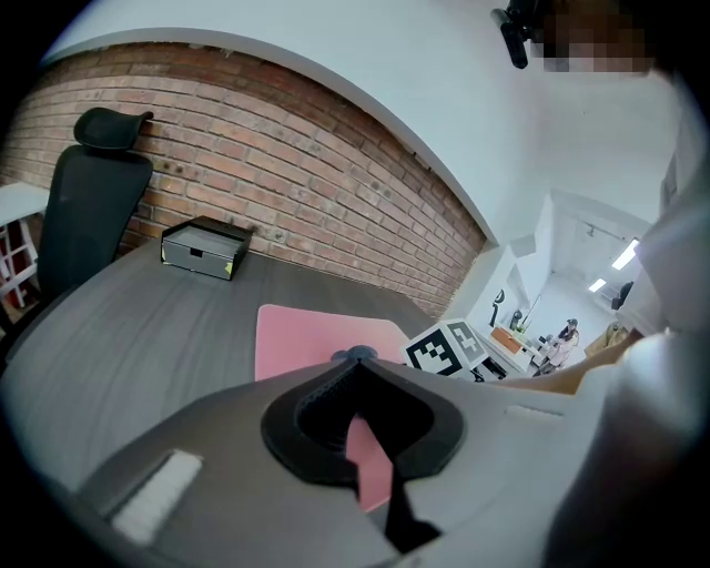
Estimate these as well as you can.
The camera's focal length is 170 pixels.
> What's the camera's distance to the spot at pixel (301, 210) in cm? Roughly is fine.
60 cm
> Is the spot at pixel (293, 205) or the spot at pixel (459, 300) the nearer one?
the spot at pixel (293, 205)
> Tell me how far it is between the spot at pixel (416, 234) and the low black box at (203, 249). I need it in cm. Roughly is fine.
91 cm
> What distance separates the low black box at (203, 249) from the camera in cm? Roughly is fine.
31 cm
> Along the viewing direction, how far away is the spot at pixel (274, 355) in cm? Roughly is fine.
26 cm
> Who's farther from the camera here, the spot at pixel (408, 208) or the spot at pixel (293, 226)?
the spot at pixel (408, 208)
